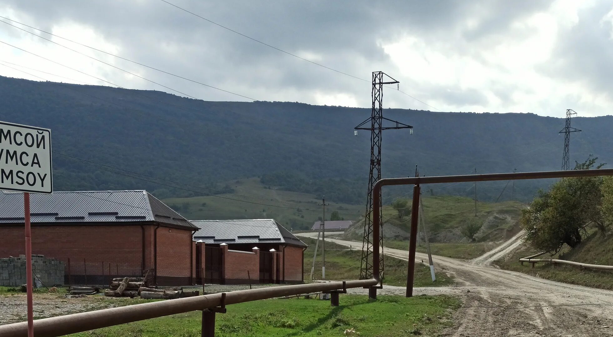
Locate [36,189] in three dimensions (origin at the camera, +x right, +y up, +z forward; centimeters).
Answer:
(-305, -24, 742)

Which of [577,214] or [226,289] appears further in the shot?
[577,214]

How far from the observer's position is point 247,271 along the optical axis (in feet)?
187

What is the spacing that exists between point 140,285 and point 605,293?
2148cm

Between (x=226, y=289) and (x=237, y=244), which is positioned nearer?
(x=226, y=289)

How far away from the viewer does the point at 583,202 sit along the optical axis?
53.5 m

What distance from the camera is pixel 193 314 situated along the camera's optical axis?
779 inches

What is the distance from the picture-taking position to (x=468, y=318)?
18.6 m

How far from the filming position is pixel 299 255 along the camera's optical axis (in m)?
68.9

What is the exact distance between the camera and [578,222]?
54053 millimetres

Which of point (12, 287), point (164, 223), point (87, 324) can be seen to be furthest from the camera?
point (164, 223)

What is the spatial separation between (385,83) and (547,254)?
27.7m

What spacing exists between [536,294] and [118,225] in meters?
29.3

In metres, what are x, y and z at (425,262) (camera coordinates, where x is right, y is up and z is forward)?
(11.51, -9.11, 64.28)

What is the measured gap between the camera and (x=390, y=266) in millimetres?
68725

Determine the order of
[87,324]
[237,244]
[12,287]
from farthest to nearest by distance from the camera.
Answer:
[237,244]
[12,287]
[87,324]

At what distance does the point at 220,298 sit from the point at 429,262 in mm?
32888

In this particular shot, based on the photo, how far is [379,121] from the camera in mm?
40630

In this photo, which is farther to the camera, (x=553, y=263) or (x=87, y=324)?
(x=553, y=263)

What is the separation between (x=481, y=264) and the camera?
69535mm

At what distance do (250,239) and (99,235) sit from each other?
19.7 meters

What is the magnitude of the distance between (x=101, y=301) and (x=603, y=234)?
3904 cm

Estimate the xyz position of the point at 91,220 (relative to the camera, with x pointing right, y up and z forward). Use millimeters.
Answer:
(-15297, -3682, 46863)
